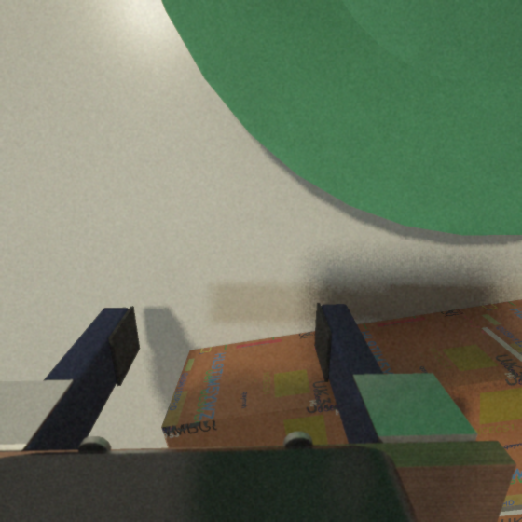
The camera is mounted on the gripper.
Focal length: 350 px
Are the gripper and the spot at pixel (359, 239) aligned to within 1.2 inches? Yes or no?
No.
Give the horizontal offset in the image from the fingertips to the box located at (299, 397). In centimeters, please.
Roughly 2.3 centimeters to the right.
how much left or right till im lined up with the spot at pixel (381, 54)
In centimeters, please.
Something like 5.0 centimeters to the right.
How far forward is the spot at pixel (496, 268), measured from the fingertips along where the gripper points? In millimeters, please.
I'd say 16 millimeters.
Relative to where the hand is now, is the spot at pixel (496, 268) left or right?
From what I can see, right.
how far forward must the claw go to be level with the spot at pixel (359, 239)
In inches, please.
0.7 inches from the fingertips.
